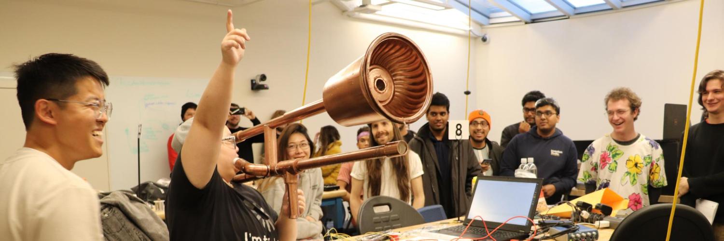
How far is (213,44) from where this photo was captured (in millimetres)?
6270

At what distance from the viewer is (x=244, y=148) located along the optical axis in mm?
5941

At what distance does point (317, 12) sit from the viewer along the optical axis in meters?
7.21

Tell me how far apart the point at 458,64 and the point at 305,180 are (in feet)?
19.5

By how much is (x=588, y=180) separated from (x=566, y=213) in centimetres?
67

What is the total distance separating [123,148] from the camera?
18.3ft

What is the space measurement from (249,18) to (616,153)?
14.5 ft

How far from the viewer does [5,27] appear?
15.9 feet

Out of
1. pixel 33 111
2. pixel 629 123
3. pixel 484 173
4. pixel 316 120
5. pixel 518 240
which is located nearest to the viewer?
pixel 33 111

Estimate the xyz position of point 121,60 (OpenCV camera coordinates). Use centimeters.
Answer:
(-238, -59, 554)

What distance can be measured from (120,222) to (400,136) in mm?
2383

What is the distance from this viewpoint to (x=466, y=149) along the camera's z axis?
408 centimetres

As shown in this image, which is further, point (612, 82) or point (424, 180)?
point (612, 82)

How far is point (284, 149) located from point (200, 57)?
324cm

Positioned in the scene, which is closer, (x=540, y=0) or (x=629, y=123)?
(x=629, y=123)

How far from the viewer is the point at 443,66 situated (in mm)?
8812

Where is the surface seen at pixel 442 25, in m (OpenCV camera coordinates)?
(1.24, -1.46, 8.63)

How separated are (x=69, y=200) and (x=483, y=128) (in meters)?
4.34

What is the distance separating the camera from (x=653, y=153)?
11.0ft

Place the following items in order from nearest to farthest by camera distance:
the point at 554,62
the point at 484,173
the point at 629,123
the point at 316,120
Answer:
the point at 629,123, the point at 484,173, the point at 316,120, the point at 554,62

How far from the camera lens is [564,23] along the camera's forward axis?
8.29 meters

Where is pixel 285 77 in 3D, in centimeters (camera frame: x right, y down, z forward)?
(-94, -53, 693)
